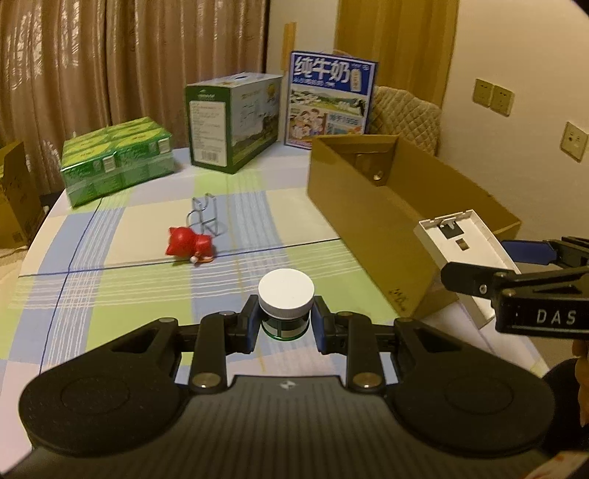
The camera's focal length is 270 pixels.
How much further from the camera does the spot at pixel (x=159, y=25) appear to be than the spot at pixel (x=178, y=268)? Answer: 25.3 inches
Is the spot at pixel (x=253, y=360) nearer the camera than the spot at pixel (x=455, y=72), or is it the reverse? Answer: the spot at pixel (x=253, y=360)
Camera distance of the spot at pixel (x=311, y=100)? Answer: 26.0 inches
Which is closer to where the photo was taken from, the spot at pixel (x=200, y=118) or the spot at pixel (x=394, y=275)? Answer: the spot at pixel (x=394, y=275)
